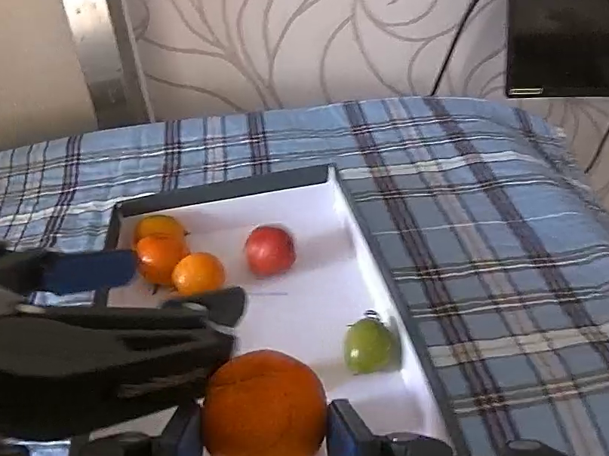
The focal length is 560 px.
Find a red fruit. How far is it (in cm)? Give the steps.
Location: (271, 249)
Edges: (265, 225), (274, 276)
Span in pixels = √((274 − 265)² + (276 − 225)²) = 52 px
Physical span ≈ 3.4 cm
Distance from the camera = focal length × physical span ÷ span in pixels = 560 × 3.4 ÷ 52 = 36.6 cm
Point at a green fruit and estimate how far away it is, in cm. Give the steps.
Location: (367, 344)
Edges: (345, 363), (390, 331)
Span in pixels = √((390 − 345)² + (363 − 331)²) = 55 px
Physical span ≈ 3.0 cm
Distance from the camera = focal length × physical span ÷ span in pixels = 560 × 3.0 ÷ 55 = 30.5 cm
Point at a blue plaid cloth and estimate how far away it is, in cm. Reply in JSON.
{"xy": [515, 281], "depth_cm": 35.2}
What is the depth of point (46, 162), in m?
0.56
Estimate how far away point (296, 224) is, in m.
0.42
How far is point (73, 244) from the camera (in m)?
0.46
